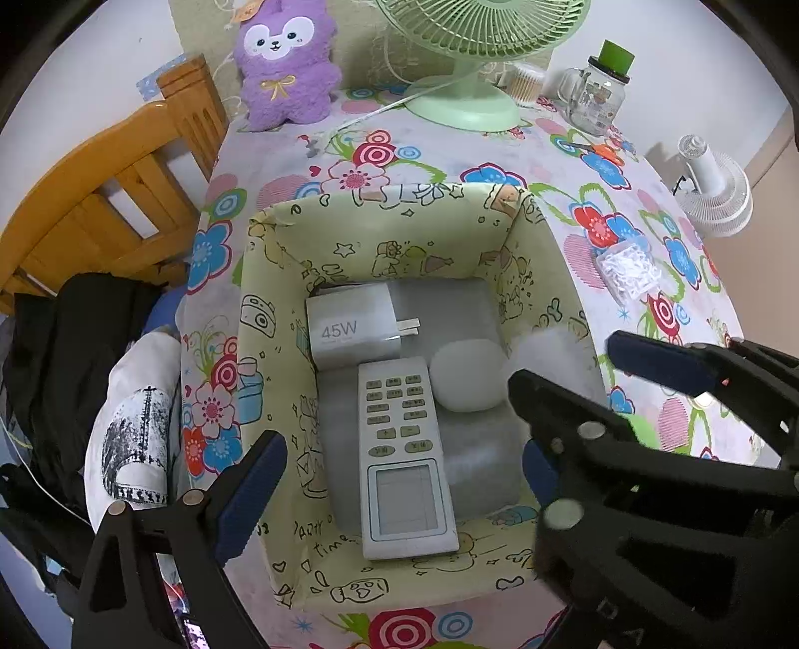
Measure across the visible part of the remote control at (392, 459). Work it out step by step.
Physical size ≈ 4.2 cm
Opposite edges: (359, 464), (442, 453)
Apparent size = √((442 − 359)² + (464 − 453)²) = 84 px
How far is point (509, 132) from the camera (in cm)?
32.6
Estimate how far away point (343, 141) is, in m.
0.303
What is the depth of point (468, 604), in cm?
16.4
